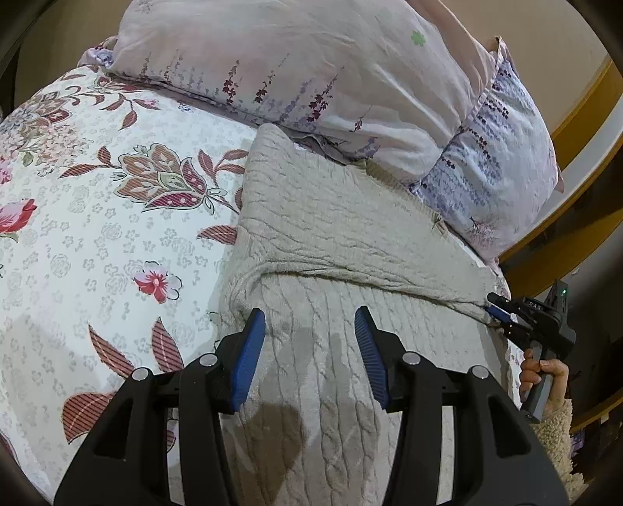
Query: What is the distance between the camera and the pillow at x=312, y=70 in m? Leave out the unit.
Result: 0.200
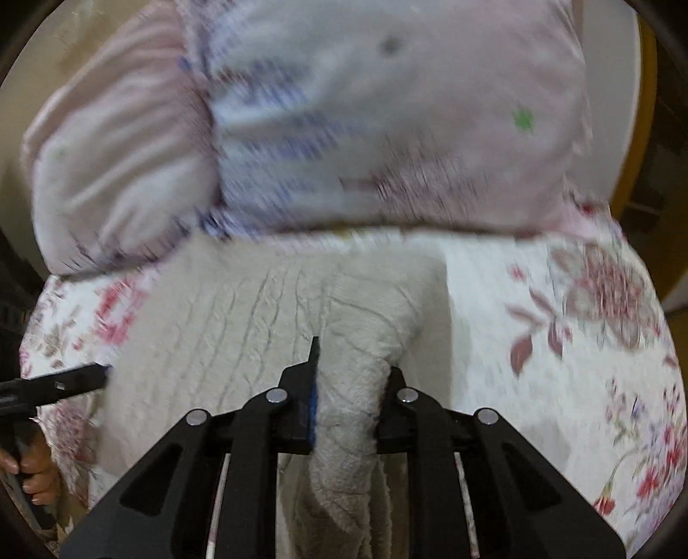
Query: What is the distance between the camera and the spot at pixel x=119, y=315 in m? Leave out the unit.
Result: 0.240
